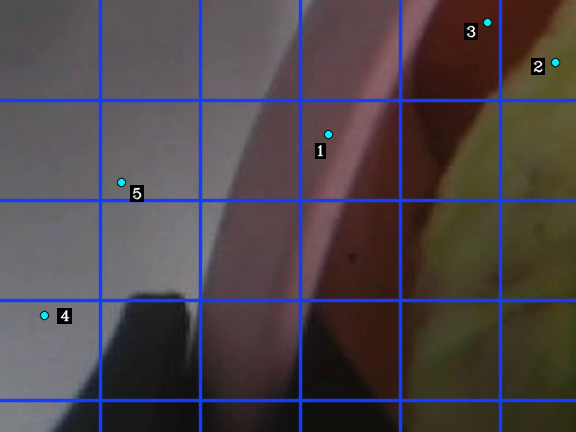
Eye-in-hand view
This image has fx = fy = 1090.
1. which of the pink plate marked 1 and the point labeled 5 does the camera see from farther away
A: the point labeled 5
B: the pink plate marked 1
A
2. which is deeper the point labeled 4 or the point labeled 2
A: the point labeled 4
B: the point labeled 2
A
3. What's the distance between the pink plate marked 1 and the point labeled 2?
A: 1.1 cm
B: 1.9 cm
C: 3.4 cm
C
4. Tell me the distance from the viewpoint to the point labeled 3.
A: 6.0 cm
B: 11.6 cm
B
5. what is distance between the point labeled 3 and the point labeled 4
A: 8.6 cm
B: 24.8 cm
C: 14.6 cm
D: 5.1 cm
C
